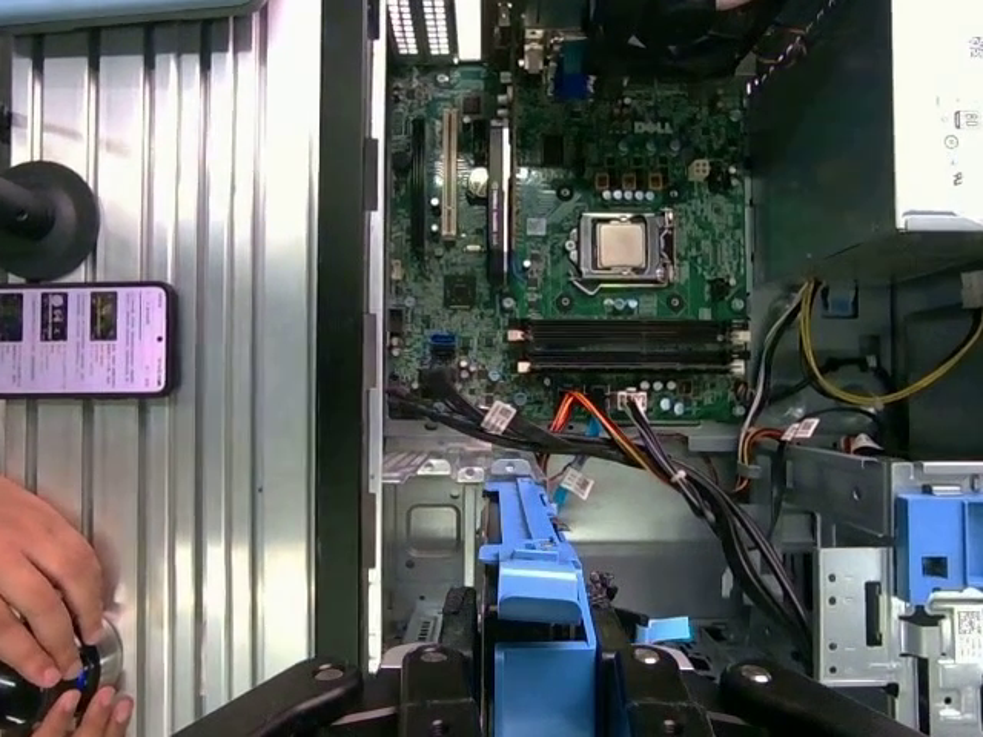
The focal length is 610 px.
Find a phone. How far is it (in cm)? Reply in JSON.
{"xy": [100, 341], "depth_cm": 41.3}
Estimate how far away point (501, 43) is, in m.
0.383
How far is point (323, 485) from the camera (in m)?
0.250
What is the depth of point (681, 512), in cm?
42.7
